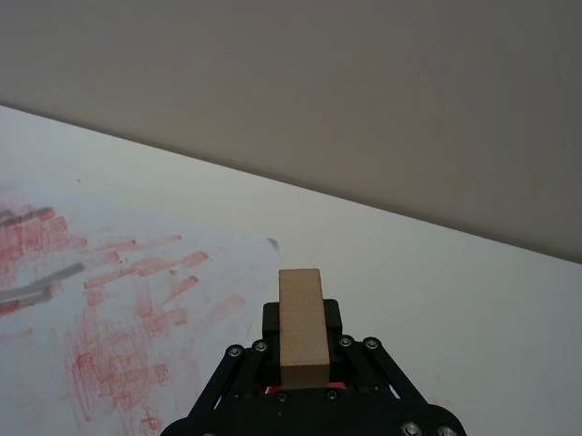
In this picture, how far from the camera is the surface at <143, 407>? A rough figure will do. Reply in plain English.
The depth is 22 cm.

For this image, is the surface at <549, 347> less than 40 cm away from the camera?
Yes

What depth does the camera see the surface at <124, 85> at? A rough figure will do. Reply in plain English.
I'd estimate 41 cm.

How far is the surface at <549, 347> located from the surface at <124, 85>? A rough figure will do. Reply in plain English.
I'd say 48 cm.

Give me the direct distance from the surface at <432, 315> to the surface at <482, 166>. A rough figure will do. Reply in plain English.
Looks like 14 cm.

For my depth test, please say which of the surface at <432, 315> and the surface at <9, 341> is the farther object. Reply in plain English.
It would be the surface at <432, 315>.

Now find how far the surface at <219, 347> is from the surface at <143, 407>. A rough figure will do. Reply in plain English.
Around 6 cm, point to point.

